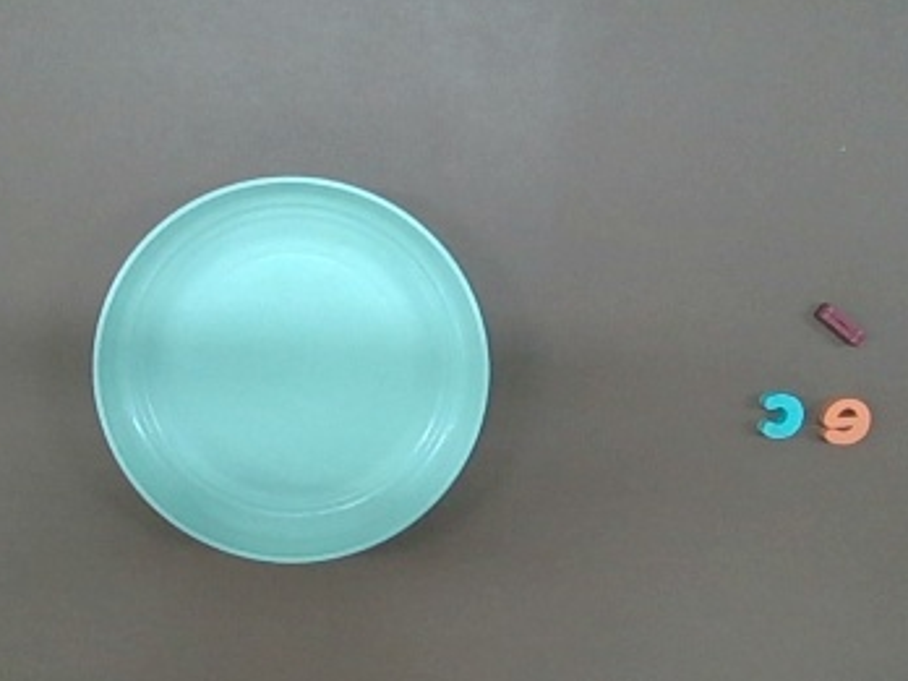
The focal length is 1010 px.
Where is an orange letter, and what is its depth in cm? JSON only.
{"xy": [846, 416], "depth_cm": 53.6}
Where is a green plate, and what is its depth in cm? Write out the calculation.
Position in the image: (288, 337)
Opposite edges: (95, 370), (486, 370)
Size in the image = 486 − 95 = 391 px
Physical size ≈ 19.7 cm
Distance from the camera = focal length × physical size ÷ size in the image = 1010 × 19.7 ÷ 391 = 50.9 cm
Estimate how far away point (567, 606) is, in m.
0.556
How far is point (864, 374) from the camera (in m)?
0.537
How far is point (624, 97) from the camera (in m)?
0.511
